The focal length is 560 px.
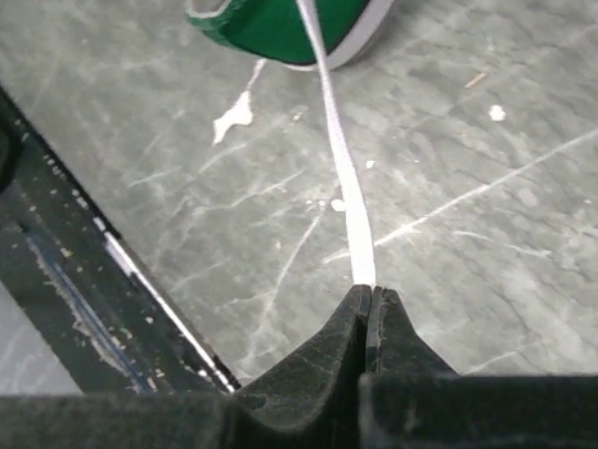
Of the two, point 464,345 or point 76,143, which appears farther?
point 76,143

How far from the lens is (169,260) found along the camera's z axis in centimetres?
37.3

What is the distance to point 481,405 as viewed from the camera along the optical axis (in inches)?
1.24

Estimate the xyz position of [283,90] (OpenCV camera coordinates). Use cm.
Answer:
(-0.7, -7.1, 30.3)

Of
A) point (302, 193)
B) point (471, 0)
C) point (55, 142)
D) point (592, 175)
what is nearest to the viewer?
point (592, 175)

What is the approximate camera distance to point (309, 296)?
12.27 inches

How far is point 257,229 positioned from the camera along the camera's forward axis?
32.7cm

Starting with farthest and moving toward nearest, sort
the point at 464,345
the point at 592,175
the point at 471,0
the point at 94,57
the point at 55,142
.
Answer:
the point at 55,142 > the point at 94,57 > the point at 464,345 > the point at 471,0 > the point at 592,175

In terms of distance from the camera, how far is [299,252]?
12.27 inches

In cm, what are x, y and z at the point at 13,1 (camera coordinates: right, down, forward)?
(-19.5, -15.5, 42.6)

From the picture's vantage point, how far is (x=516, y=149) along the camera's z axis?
0.768 ft

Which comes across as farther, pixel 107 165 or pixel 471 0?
pixel 107 165

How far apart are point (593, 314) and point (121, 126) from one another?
0.993 ft

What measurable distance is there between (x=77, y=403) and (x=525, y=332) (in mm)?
240

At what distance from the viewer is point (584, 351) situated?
22.8 centimetres

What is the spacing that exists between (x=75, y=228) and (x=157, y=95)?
0.407ft

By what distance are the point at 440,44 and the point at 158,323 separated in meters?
0.25

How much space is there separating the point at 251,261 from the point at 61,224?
0.17 metres

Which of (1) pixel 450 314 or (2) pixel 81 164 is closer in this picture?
(1) pixel 450 314

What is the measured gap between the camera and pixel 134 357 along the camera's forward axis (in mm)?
403

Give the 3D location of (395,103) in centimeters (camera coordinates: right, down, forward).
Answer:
(4.7, -5.8, 26.5)

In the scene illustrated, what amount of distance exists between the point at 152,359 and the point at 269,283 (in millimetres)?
118

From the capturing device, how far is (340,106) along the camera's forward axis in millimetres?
284
